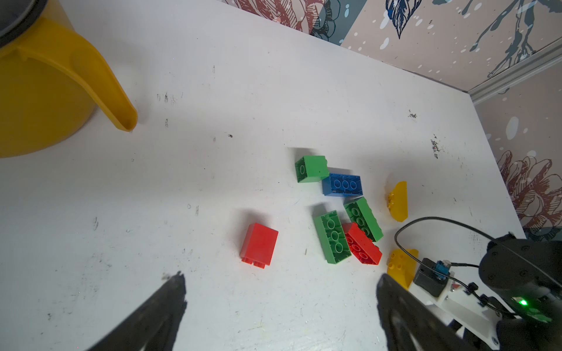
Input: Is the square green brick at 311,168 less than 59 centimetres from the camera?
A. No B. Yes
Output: B
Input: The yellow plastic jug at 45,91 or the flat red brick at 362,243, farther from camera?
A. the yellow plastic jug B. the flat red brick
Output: B
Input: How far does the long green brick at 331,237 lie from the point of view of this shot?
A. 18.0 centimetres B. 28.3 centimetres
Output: B
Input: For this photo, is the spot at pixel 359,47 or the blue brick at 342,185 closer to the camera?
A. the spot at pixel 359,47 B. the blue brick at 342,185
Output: B
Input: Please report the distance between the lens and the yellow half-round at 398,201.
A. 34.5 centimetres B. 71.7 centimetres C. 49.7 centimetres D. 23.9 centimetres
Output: A
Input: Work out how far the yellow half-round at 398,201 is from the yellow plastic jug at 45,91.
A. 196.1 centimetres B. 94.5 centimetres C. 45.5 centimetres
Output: C
